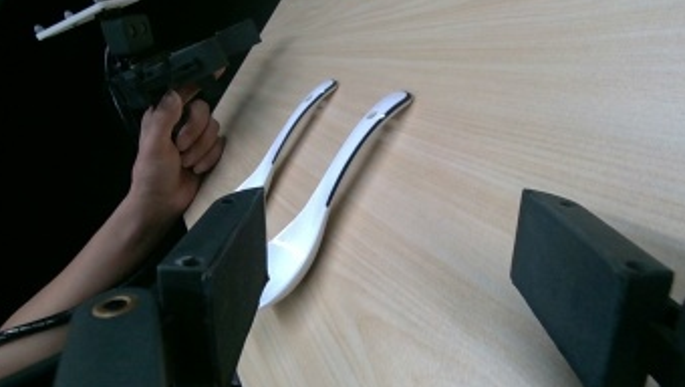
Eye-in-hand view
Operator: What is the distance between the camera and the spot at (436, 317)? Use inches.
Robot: 5.7 inches.
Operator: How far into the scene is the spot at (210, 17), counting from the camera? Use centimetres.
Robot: 103.8 centimetres.
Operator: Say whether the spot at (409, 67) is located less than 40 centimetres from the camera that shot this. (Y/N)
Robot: Y.
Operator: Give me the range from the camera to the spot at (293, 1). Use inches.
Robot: 19.5 inches.
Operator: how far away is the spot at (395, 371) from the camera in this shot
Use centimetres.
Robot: 14.7 centimetres.
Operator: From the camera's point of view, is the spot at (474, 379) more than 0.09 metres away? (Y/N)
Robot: Y.
